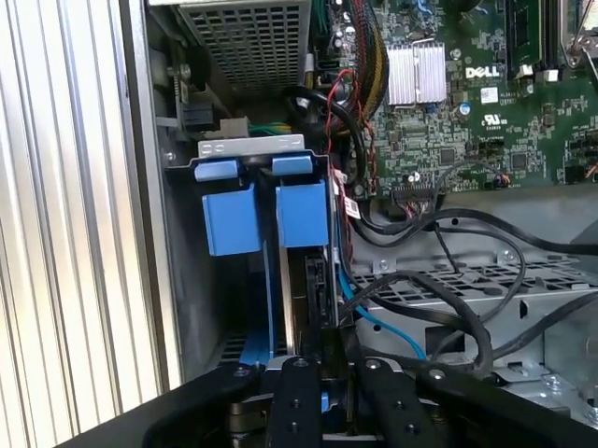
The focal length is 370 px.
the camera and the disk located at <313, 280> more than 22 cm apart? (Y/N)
N
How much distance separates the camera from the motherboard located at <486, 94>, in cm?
28.6 cm
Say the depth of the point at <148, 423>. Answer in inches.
3.2 in
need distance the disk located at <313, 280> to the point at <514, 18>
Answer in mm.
264 mm
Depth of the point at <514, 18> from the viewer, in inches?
10.8 in
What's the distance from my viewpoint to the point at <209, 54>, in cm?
18.5 cm
